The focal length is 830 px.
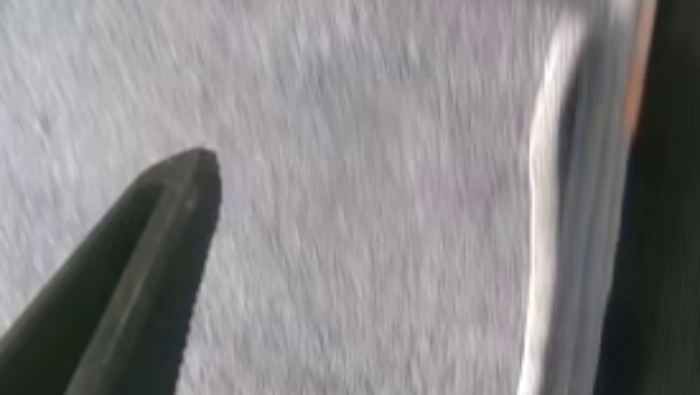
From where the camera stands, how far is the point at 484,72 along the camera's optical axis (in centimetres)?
19.1

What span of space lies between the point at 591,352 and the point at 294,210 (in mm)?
90

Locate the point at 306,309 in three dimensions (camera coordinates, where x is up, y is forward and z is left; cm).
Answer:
(-3.1, 23.2, 1.2)

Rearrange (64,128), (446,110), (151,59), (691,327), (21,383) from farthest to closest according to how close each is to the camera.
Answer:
(64,128), (151,59), (446,110), (691,327), (21,383)

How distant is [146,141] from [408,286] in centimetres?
10.1

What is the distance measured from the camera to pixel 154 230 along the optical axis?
10.8cm

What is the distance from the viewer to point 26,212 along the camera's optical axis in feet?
0.994

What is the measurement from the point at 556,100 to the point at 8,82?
20.5cm

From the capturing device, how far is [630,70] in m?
0.177

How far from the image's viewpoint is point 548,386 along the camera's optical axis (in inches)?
7.53

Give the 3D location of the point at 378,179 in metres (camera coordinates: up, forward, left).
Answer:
(0.004, 0.213, -0.008)

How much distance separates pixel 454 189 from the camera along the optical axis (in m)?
0.201

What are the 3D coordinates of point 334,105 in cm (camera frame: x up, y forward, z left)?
(2.4, 21.7, 0.3)

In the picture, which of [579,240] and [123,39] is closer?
[579,240]

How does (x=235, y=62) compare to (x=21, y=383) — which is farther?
(x=235, y=62)

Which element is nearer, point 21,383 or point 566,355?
point 21,383

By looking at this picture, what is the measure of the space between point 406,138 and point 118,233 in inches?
4.35

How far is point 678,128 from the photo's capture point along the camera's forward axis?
0.174 metres

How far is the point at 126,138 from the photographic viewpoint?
26.7 centimetres

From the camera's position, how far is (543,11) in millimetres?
181

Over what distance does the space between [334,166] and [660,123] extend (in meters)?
0.085

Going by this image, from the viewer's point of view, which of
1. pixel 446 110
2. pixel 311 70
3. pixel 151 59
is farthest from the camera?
pixel 151 59

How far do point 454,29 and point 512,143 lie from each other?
30 millimetres
